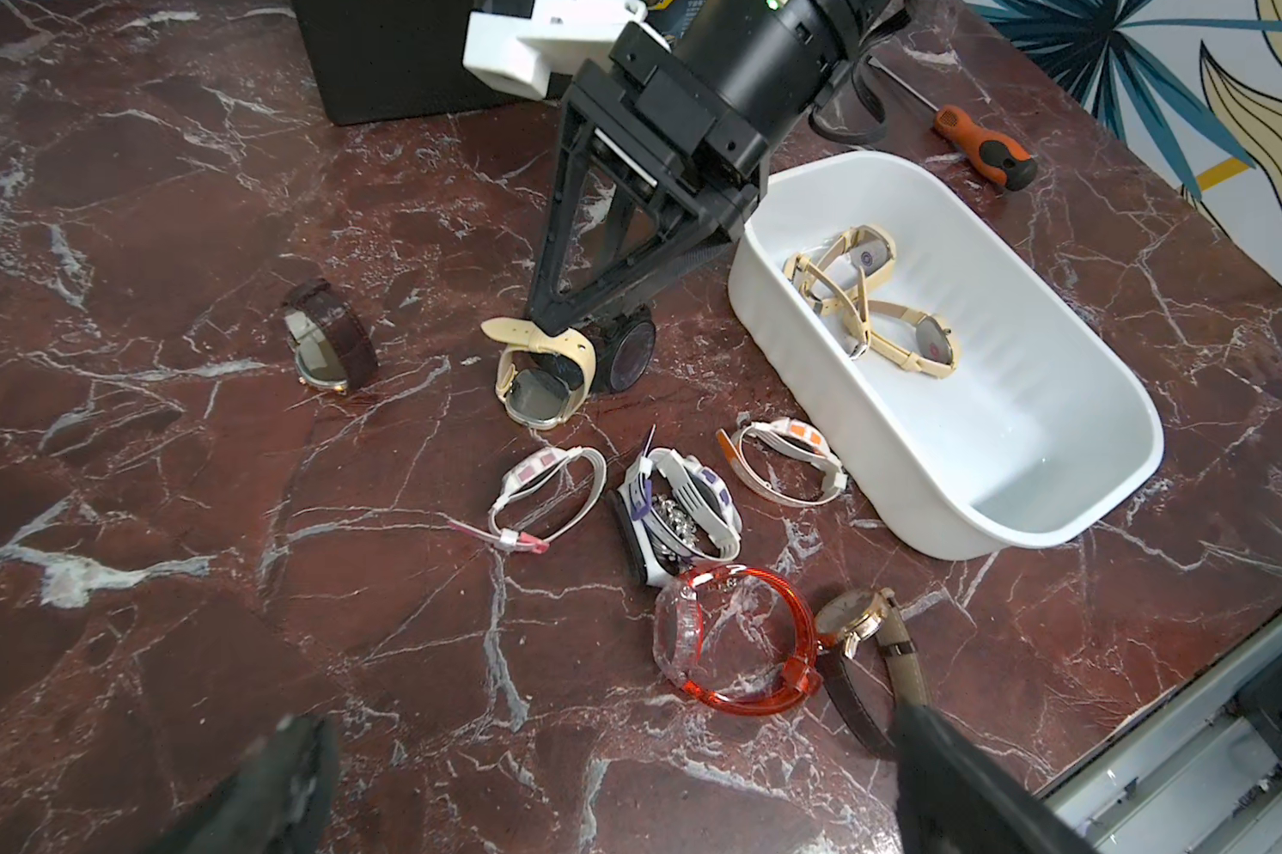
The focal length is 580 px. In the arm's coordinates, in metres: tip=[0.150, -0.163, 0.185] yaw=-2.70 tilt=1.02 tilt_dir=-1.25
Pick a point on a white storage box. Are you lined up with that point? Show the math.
White storage box: pixel (994, 458)
Going straight down, the gripper lands at: (535, 759)
Error right in the picture ≈ 0.277 m
Error up in the picture ≈ 0.153 m
Picture right, in the arm's axes = (cos(yaw), sin(yaw)) = (cos(-2.70), sin(-2.70)) = (-0.904, -0.427)
Picture up, in the arm's axes = (-sin(yaw), cos(yaw)) = (0.427, -0.904)
Move = error right × picture right + error up × picture up = 0.277 × (-0.904, -0.427) + 0.153 × (0.427, -0.904) = (-0.185, -0.257) m
Target = tip + move = (0.150, -0.163) + (-0.185, -0.257) = (-0.035, -0.420) m
Length of the move = √((-0.185)² + (-0.257)²) = 0.317 m
Lined up (within 0.02 m)? 0.317 ≥ 0.02, so no
